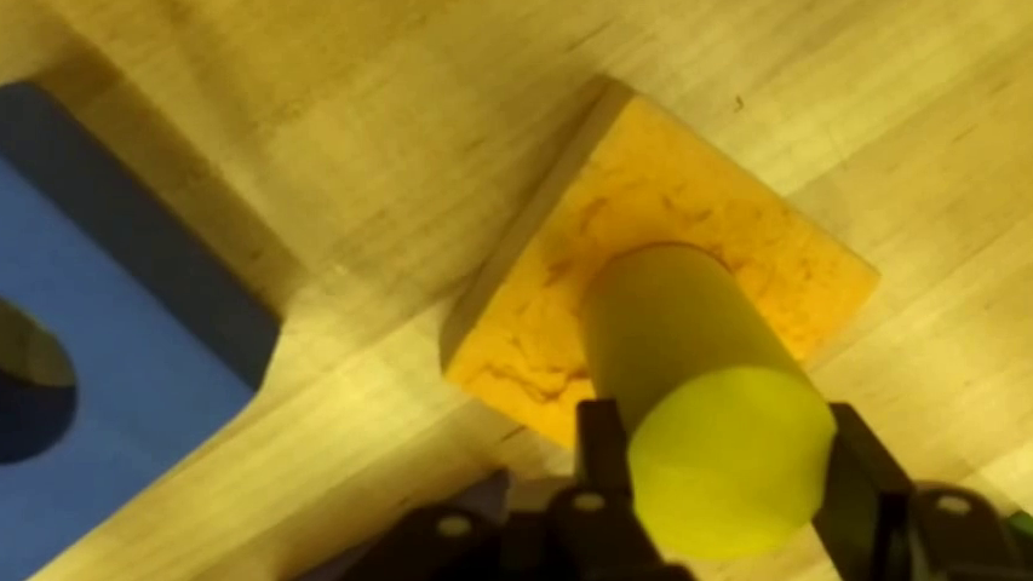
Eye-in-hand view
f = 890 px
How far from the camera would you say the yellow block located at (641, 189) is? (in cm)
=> 18.4 cm
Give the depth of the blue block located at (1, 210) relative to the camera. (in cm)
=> 15.7 cm
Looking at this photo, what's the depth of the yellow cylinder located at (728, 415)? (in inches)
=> 6.0 in
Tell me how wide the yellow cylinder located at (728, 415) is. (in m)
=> 0.033 m
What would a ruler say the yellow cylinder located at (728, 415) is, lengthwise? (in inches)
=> 2.6 in
